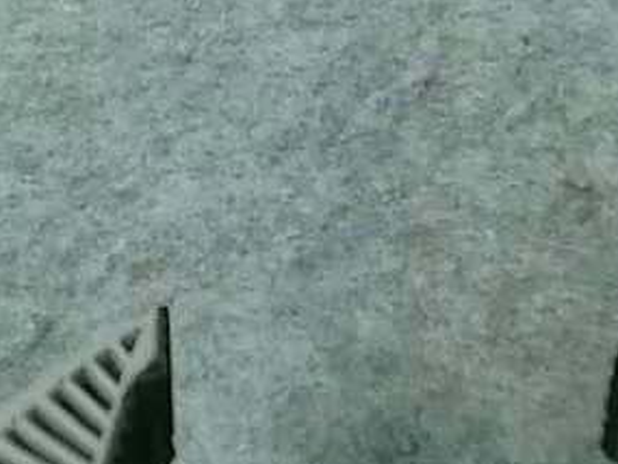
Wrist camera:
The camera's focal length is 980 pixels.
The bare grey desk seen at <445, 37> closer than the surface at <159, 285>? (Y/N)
N

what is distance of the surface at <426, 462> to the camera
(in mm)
199 mm

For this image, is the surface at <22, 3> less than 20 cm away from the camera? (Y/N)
N

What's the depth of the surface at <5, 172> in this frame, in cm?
25.8 cm

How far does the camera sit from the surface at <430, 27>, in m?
0.271 m

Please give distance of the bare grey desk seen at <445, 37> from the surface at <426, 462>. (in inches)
4.8 in

